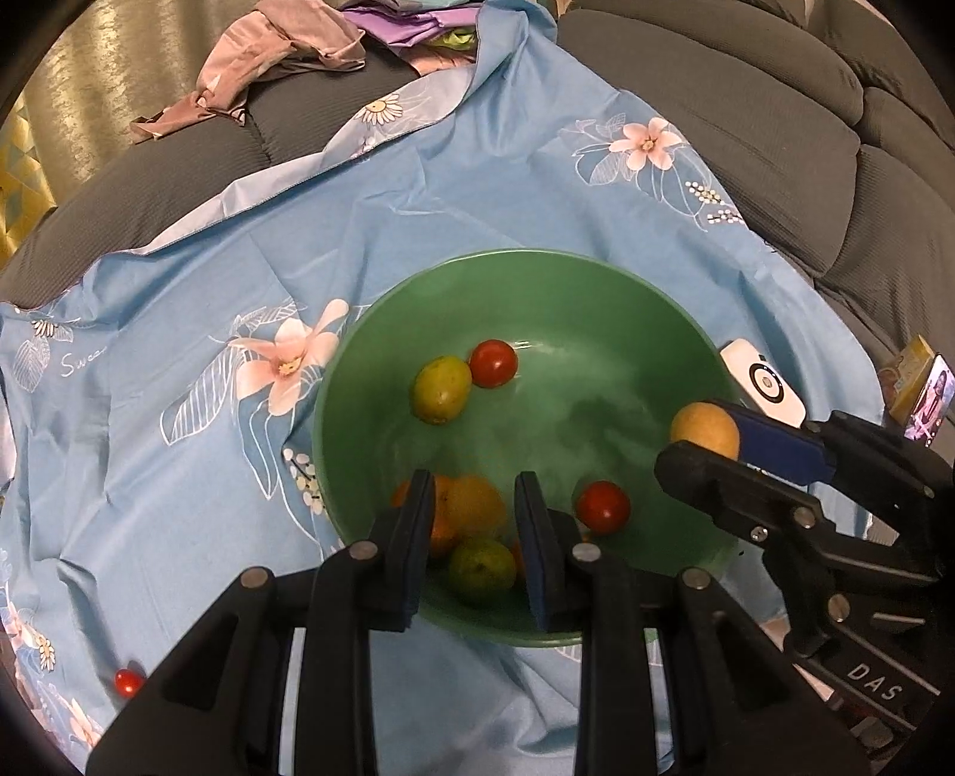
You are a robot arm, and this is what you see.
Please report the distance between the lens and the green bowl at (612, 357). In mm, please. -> About 233 mm.
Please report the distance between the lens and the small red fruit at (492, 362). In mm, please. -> About 232 mm.
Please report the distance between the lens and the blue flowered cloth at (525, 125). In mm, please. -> About 470 mm.
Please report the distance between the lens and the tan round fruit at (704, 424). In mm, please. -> About 96 mm.
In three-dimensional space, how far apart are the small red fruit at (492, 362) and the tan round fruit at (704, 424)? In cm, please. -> About 15.1 cm.
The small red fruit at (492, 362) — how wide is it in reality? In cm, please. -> About 3.1 cm.
